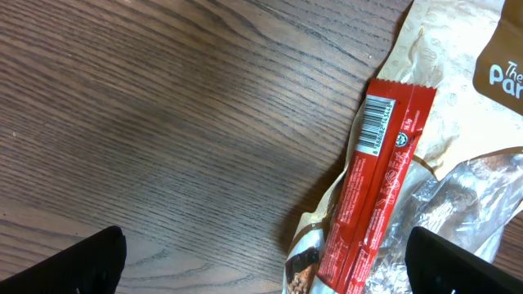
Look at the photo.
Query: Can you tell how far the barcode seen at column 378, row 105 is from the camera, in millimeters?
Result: 148 mm or so.
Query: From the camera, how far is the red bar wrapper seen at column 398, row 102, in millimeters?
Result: Estimated at 144 mm.
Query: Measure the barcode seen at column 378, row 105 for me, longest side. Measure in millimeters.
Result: My estimate is 32 mm.
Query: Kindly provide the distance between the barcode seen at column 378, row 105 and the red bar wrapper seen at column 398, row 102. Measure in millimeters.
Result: I'd say 10 mm.
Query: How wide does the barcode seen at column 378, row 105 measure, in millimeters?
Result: About 13 mm.
